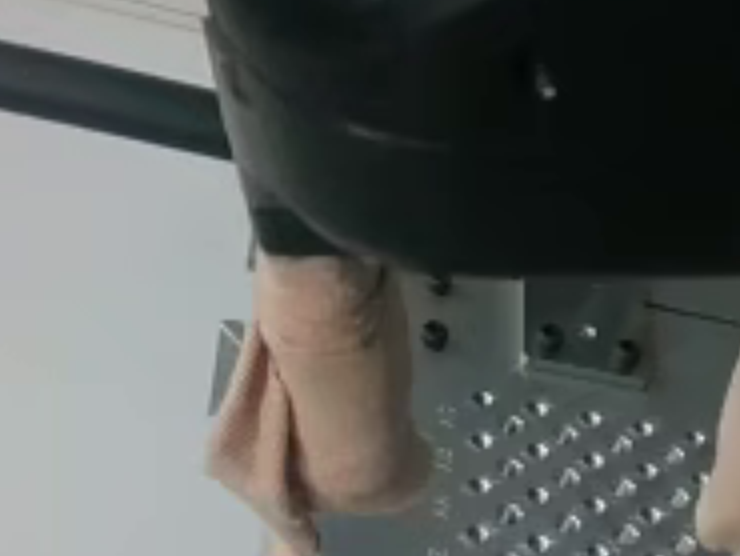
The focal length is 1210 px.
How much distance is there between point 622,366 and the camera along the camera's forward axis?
44.3 centimetres

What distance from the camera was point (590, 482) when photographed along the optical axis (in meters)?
0.406

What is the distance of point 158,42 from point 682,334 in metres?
1.405

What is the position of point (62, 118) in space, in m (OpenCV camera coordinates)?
(-0.136, -0.070, 0.573)

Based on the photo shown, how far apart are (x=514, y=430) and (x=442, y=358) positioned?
38mm

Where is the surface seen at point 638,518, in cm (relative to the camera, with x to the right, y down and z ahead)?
(9.0, 8.1, 39.9)

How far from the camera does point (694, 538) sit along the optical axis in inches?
15.58

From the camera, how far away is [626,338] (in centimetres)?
45.2

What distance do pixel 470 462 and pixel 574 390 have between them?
0.057 m

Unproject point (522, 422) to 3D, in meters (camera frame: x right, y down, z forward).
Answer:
(0.053, 0.050, 0.422)

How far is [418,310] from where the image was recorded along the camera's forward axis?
456 mm

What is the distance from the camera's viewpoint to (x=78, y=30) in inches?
69.46

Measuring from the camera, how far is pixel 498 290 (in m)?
0.471

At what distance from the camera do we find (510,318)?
0.460m

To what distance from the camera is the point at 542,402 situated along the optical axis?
0.432 metres
